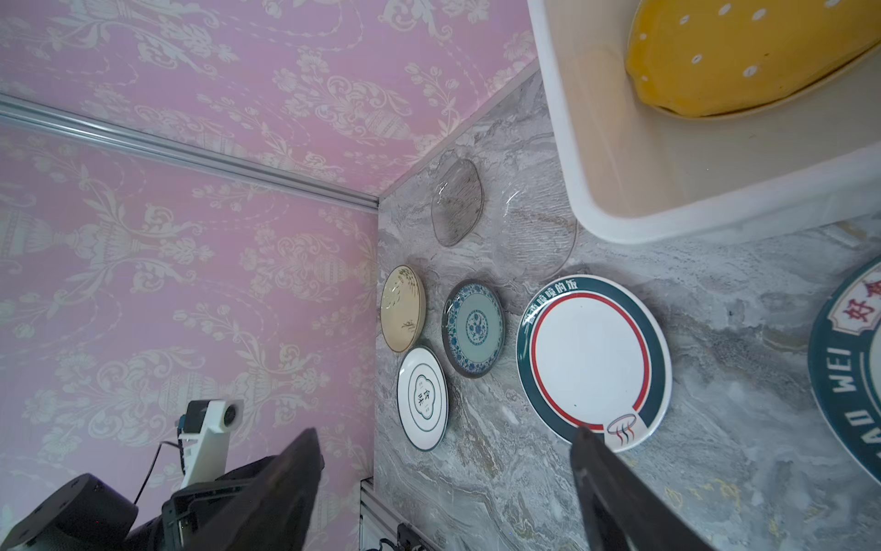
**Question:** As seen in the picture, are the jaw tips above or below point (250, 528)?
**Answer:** Above

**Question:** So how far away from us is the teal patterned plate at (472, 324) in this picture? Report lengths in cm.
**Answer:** 52.6 cm

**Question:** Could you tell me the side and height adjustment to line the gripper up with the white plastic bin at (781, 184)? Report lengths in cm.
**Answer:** Right 13.8 cm, up 6.0 cm

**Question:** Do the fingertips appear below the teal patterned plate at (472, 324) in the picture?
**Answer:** Yes

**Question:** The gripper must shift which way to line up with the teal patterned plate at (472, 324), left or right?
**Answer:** Right

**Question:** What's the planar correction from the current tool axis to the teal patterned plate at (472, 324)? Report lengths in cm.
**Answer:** Right 5.5 cm, down 22.9 cm

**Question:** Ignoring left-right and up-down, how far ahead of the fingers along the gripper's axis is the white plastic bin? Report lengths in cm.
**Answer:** 6.3 cm

